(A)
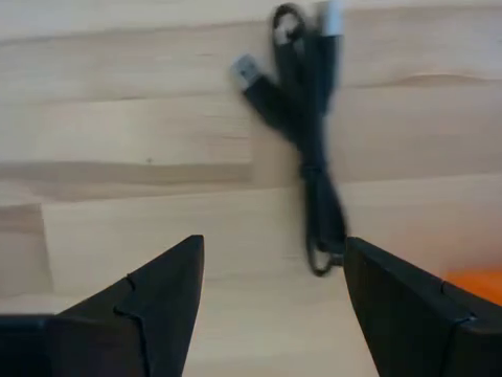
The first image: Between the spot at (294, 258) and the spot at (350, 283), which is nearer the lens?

spot at (350, 283)

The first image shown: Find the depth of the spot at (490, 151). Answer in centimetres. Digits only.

18.1

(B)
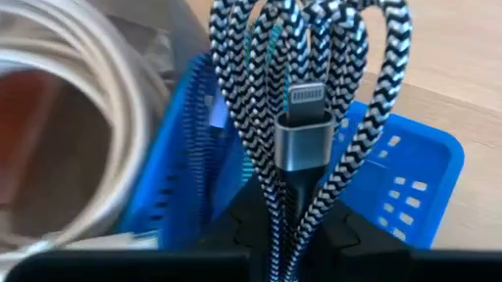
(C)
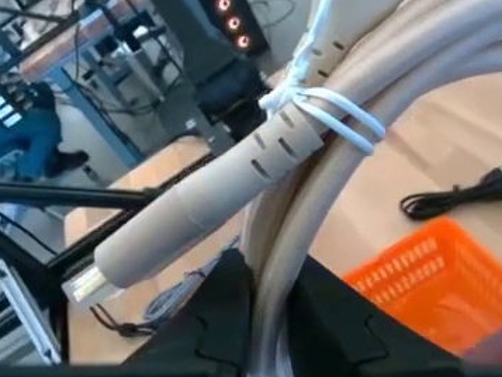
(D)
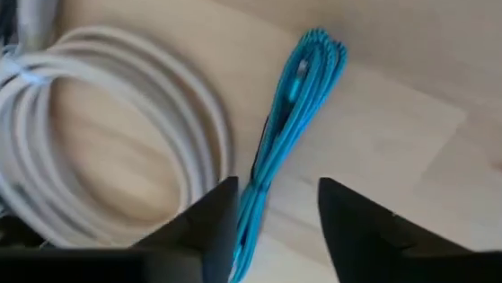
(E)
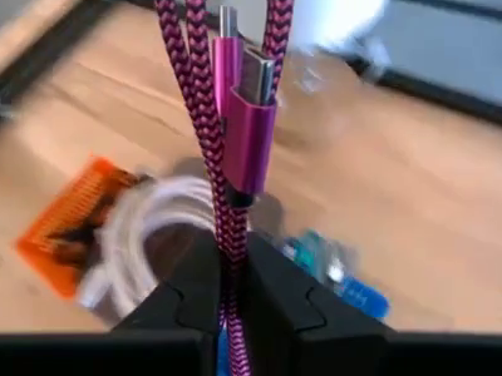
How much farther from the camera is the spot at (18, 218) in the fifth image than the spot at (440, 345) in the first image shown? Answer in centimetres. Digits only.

47.2

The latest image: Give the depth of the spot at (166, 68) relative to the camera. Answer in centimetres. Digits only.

64.2

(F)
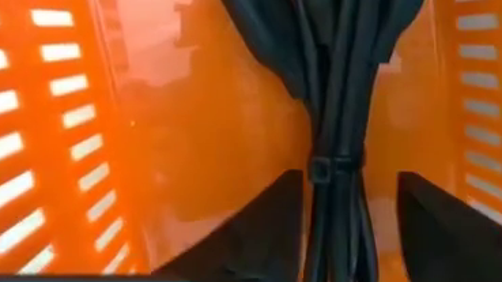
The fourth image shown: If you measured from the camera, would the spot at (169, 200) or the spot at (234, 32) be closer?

spot at (234, 32)

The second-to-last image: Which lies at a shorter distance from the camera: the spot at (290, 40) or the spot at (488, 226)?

spot at (290, 40)

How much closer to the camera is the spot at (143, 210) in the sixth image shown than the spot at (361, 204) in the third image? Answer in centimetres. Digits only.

37.9

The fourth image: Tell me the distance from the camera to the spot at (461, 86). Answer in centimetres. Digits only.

12.6

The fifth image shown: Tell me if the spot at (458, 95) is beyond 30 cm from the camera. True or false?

true

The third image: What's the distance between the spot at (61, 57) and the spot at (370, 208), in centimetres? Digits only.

148.4

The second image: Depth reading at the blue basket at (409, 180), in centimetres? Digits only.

12.3

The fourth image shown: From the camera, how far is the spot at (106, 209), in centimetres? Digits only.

21.1

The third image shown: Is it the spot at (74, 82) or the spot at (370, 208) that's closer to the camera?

spot at (370, 208)

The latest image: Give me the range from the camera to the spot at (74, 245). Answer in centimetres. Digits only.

10.2

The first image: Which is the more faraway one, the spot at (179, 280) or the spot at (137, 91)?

spot at (137, 91)

